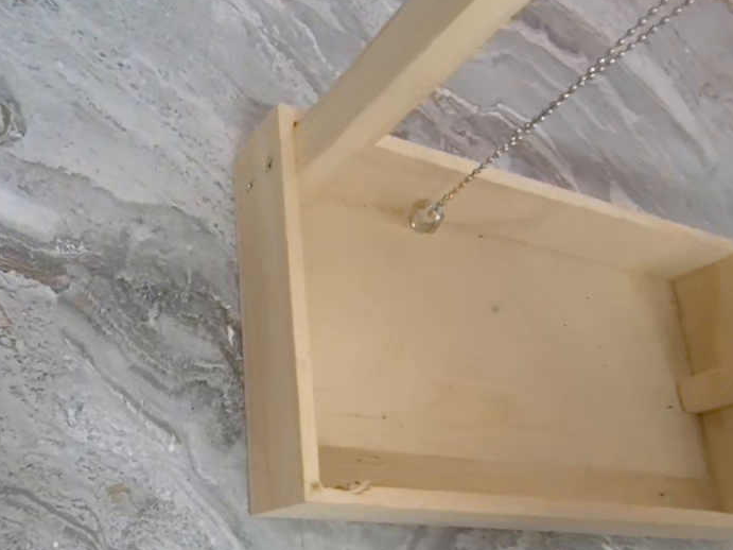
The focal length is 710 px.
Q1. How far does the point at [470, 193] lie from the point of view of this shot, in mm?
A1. approximately 368 mm

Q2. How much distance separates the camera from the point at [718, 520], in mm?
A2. approximately 368 mm

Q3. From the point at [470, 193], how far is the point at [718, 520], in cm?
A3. approximately 17.8 cm

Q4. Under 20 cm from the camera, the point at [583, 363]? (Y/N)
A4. N

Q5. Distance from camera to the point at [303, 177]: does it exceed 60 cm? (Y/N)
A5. N

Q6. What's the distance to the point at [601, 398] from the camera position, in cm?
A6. approximately 41.2 cm

